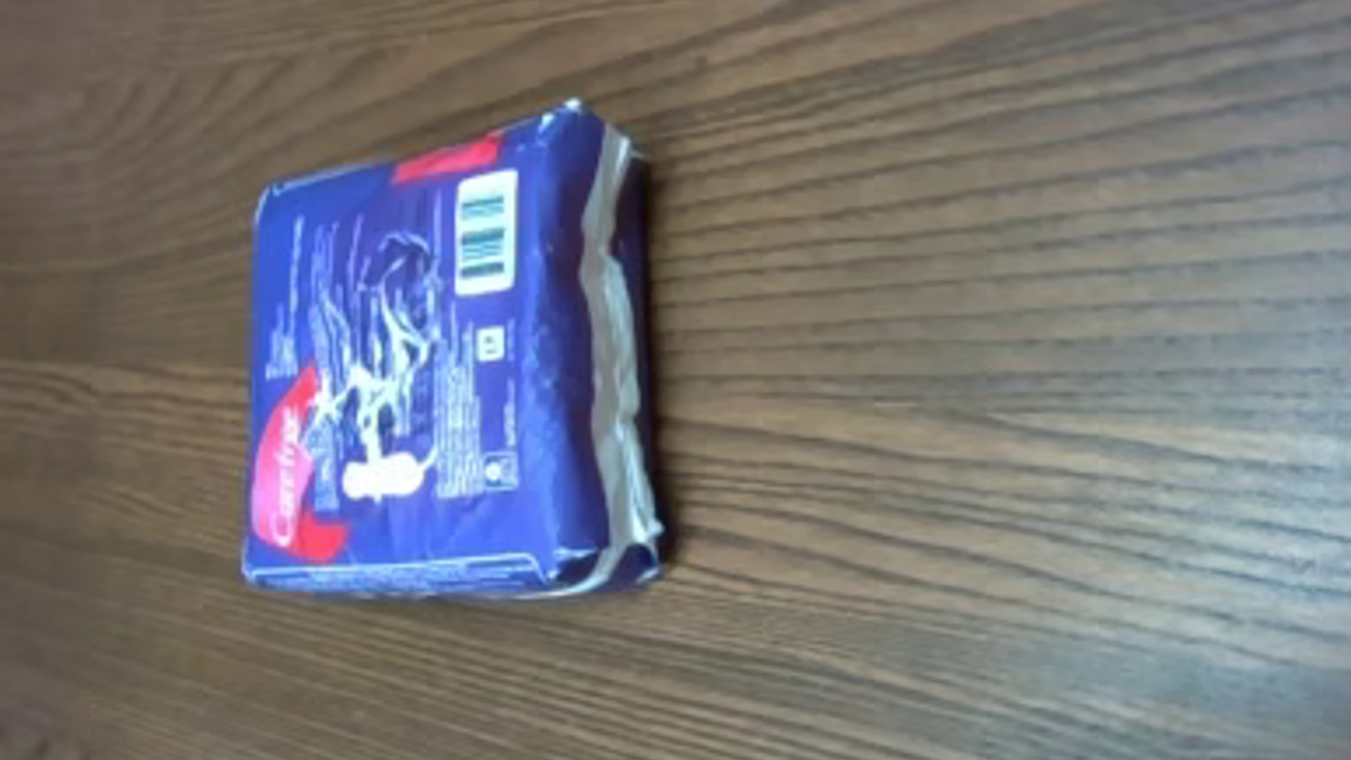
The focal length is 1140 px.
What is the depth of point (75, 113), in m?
0.502
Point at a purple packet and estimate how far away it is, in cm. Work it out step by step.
Location: (449, 299)
Edge pixels: (453, 148), (453, 593)
Span in pixels = 593 − 148 = 445 px
True span ≈ 12.2 cm
Depth = focal length × true span ÷ span in pixels = 1140 × 12.2 ÷ 445 = 31.3 cm
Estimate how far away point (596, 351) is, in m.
0.308
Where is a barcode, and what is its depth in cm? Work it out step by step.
Location: (488, 194)
Edge pixels: (486, 176), (486, 292)
Span in pixels = 292 − 176 = 116 px
True span ≈ 3.2 cm
Depth = focal length × true span ÷ span in pixels = 1140 × 3.2 ÷ 116 = 31.4 cm
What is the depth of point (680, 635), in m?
0.335
